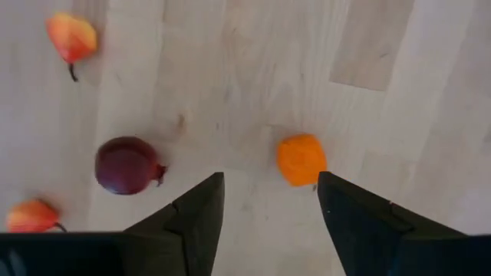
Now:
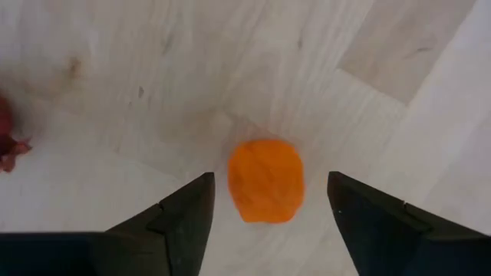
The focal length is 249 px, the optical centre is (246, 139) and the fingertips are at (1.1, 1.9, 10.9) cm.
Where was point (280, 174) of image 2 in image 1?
[307, 154]
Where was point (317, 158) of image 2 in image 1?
[332, 141]
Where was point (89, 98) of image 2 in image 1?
[192, 136]
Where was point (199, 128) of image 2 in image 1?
[253, 138]
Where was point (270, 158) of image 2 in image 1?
[299, 145]
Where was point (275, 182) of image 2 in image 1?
[305, 159]
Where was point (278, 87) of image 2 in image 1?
[295, 104]
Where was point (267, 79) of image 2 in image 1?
[287, 100]
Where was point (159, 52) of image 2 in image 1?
[223, 101]
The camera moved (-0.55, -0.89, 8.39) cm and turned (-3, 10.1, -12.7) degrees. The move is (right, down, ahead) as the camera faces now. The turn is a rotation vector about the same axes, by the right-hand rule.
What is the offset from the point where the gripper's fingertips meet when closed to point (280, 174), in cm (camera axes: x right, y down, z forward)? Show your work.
Same point in image 1: (307, 154)
Lens distortion: small
With the camera's turn undone = (307, 154) rotated by (3, -10.1, 12.7) degrees = (259, 149)
Disparity in y = 149 − 174 = -25 px
Pixels from centre = 149 − 139 = 10 px
Depth = (focal length × move down − pixels from centre × move ahead) / disparity = (249 × (-0.89) − 10 × 8.39) / (-25) = (-221.61 − 83.9) / (-25) = -305.51 / (-25) = 12.2 cm
Right of the camera = (x − centre x) × depth / focal length = (280 − 246) × 12.2 / 249 = 1.7 cm
Down from the camera = (y − centre y) × depth / focal length = (174 − 139) × 12.2 / 249 = 1.7 cm
Offset = (right, down, depth) − fingertips = (1.7, 1.7, 12.2) − (1.1, 1.9, 10.9) = (0.6, -0.2, 1.3) cm
Between the fingers? maybe
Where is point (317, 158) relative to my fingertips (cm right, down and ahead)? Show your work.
Same point in image 1: (332, 141)
Lens distortion: small
With the camera's turn undone = (332, 141) rotated by (3, -10.1, 12.7) degrees = (285, 142)
Disparity in x = 285 − 317 = -32 px
Pixels from centre = 285 − 246 = 39 px
Depth = (focal length × move right − pixels from centre × move ahead) / disparity = (249 × (-0.55) − 39 × 8.39) / (-32) = (-136.95 − 327.21) / (-32) = -464.16 / (-32) = 14.5 cm
Right of the camera = (x − centre x) × depth / focal length = (317 − 246) × 14.5 / 249 = 4.1 cm
Down from the camera = (y − centre y) × depth / focal length = (158 − 139) × 14.5 / 249 = 1.1 cm
Offset = (right, down, depth) − fingertips = (4.1, 1.1, 14.5) − (1.1, 1.9, 10.9) = (3.0, -0.8, 3.6) cm
Between the fingers? no
